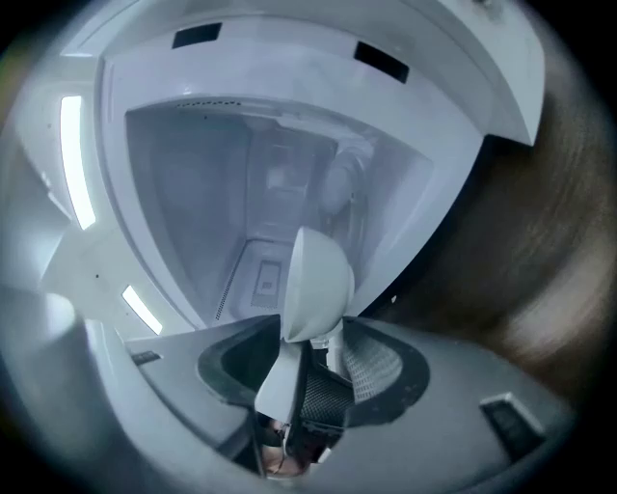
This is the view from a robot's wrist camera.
<question>How far into the scene is point 256,284, counting from the camera?</question>
<answer>About 317 millimetres.</answer>
<question>Depth comparison between point 223,189 and point 426,270: which is farther?</question>
<answer>Point 223,189.</answer>
<question>Which one is deeper in the image, point 298,148 or point 425,175?</question>
<answer>Point 298,148.</answer>
<question>How far is point 392,178 from me, looking through this camera?</question>
<answer>About 93 millimetres.</answer>
<question>How far is point 244,170 from me, looking through this camera?</question>
<answer>About 271 millimetres.</answer>
<question>how far apart point 298,148 and point 256,284</question>
<answer>About 318 millimetres.</answer>
